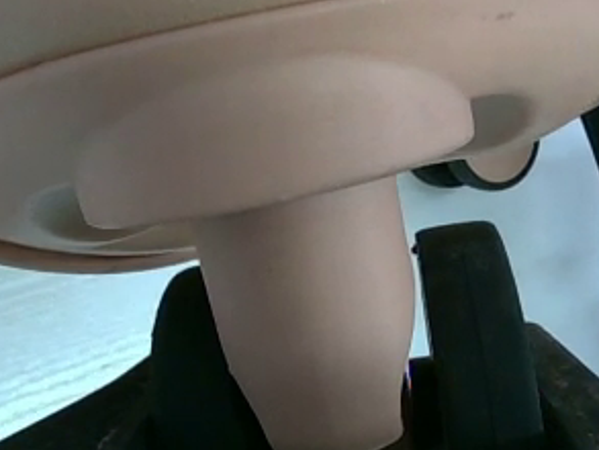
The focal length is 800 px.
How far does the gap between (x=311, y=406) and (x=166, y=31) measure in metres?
0.05

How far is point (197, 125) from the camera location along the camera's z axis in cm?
7.2

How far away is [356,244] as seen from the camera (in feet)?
0.29

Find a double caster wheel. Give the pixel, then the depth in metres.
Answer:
(481, 410), 0.096 metres

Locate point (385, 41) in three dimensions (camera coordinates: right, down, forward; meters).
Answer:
(0.008, -0.016, 0.071)

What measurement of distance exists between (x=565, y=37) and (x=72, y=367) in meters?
0.24

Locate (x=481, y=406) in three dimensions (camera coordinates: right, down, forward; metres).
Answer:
(0.022, 0.022, 0.096)

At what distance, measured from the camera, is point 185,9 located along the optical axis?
66 mm

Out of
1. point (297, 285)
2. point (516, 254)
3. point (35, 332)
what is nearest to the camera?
point (297, 285)

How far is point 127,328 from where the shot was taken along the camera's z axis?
0.30 meters

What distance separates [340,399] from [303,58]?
0.137 feet

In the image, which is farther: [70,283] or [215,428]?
[70,283]

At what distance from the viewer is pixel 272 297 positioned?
0.09m

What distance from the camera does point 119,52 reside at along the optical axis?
0.07m

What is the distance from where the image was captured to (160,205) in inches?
2.95

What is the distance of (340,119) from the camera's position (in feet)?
0.23

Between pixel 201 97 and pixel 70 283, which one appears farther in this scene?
pixel 70 283
